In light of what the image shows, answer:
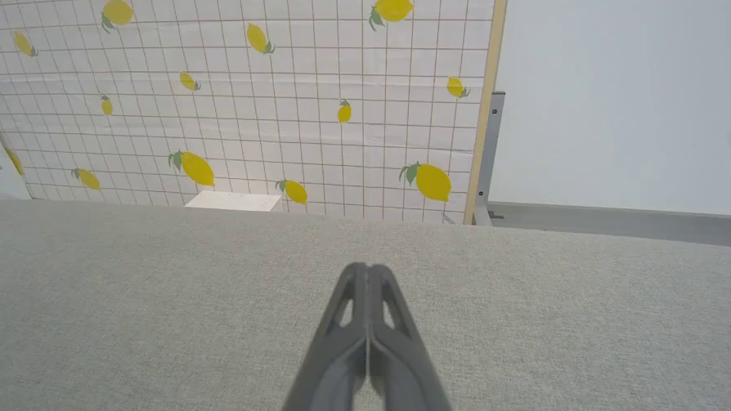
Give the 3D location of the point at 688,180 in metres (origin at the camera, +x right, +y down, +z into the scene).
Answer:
(0.812, -0.063, 1.034)

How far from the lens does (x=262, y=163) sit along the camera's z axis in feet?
3.298

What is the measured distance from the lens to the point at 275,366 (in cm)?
25.7

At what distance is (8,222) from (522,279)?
0.575 m

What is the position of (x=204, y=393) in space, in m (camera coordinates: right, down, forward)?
(-0.100, 0.117, 0.238)

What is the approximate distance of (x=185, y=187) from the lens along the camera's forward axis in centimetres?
107.4

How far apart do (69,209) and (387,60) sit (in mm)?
630

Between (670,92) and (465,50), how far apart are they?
0.522 metres

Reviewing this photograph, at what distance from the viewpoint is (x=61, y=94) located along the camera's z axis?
39.47 inches

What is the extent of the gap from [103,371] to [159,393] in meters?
0.050

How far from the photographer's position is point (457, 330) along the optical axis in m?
0.287

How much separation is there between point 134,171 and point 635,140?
4.229 ft

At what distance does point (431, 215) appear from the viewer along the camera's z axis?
989 millimetres

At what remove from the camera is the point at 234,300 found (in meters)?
0.318

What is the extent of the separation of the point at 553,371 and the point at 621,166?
0.973 metres

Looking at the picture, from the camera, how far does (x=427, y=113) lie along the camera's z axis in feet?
2.914

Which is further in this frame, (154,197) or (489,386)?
(154,197)

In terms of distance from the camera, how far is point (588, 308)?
313 millimetres

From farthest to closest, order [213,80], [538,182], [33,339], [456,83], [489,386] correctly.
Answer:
1. [538,182]
2. [213,80]
3. [456,83]
4. [33,339]
5. [489,386]

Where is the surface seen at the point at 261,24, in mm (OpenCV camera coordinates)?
(-218, -376, 862)

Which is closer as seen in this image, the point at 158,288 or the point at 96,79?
the point at 158,288

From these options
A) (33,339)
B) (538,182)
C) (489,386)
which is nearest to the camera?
(489,386)

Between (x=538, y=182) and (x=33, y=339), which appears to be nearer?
(x=33, y=339)
